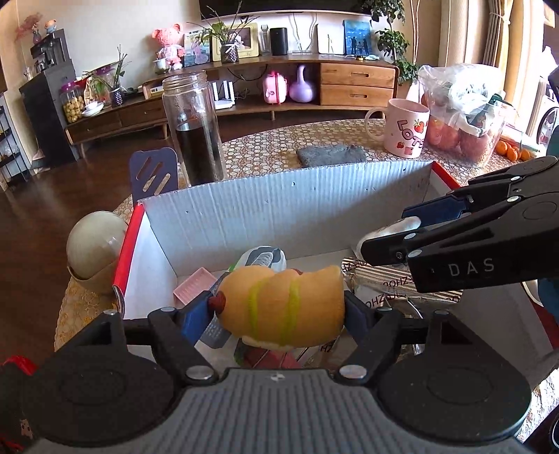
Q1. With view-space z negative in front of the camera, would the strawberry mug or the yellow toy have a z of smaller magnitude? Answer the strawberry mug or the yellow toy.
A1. the yellow toy

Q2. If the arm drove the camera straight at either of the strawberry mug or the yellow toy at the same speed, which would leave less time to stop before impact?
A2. the yellow toy

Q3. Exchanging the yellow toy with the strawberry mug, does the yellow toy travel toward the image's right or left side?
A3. right

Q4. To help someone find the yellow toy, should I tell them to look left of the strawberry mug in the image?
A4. yes

